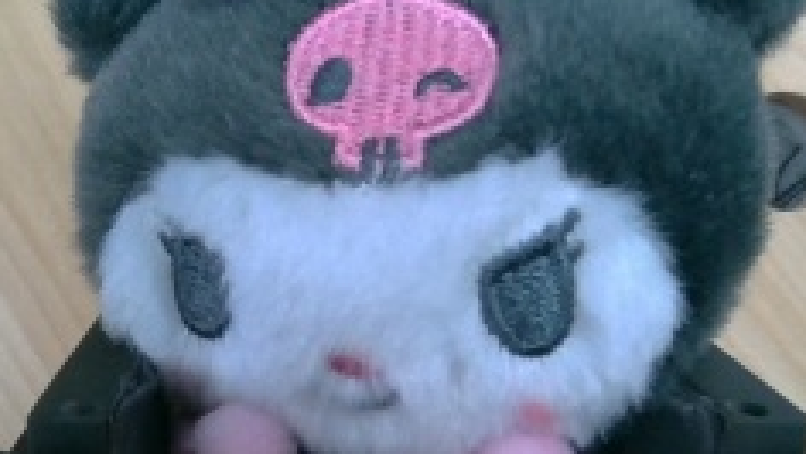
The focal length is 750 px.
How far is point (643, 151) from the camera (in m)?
0.068
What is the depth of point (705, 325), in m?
0.075
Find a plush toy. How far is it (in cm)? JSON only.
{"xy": [428, 141], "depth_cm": 6.8}
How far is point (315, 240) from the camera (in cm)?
7.1
